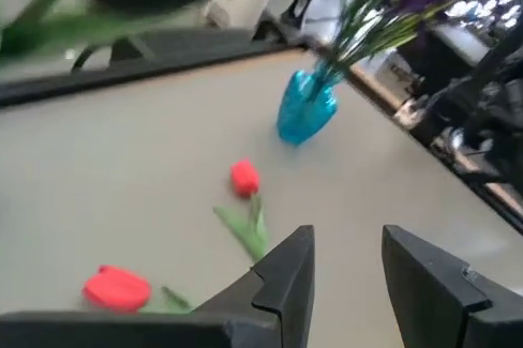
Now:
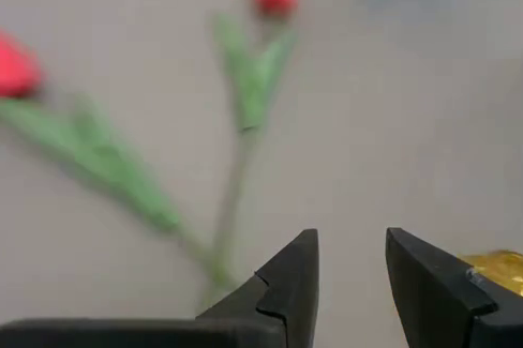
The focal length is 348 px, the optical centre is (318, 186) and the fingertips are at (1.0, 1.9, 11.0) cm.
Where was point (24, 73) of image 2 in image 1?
[143, 295]
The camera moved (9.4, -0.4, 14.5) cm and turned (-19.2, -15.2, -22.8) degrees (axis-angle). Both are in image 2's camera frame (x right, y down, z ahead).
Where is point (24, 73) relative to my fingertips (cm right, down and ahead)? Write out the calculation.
Same point in image 1: (143, 295)
Lens distortion: small
With the camera's turn undone = (143, 295) rotated by (19.2, 15.2, 22.8) degrees = (245, 123)
Parallax in x = 245 - 24 = 221 px
Pixels from centre = 245 - 318 = -73 px
Depth = (focal length × move right - pixels from centre × move ahead) / parallax = (348 × 9.4 - (-73) × 14.5) / 221 = (3271.2 - (-1058.5)) / 221 = 4329.7 / 221 = 19.6 cm
Right of the camera ≈ -16.8 cm
Down from the camera ≈ -6.5 cm
From the fingertips = (right, down, depth) - fingertips = (-16.8, -6.5, 19.6) - (1.0, 1.9, 11.0) = (-17.8, -8.4, 8.6) cm
Between the fingers? no
